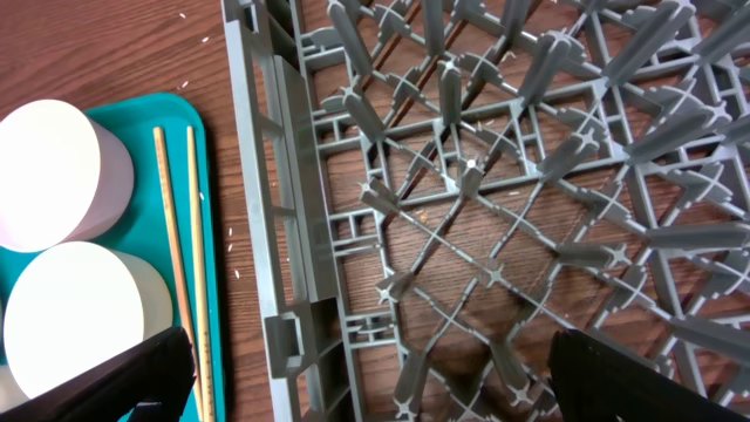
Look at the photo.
Which direction on screen, down or up, brings the grey dish rack at (308, 303) to the small white cup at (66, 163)?
up
Based on this photo, does the end effector appear left of the grey dish rack at (308, 303)?
no
Would a 5 centimetres advance along the gripper axis move the fingertips beyond the level of the grey dish rack at (308, 303)?
no
The grey dish rack at (308, 303) is where the small white cup has to end up. Which way does it move, left or right?
right
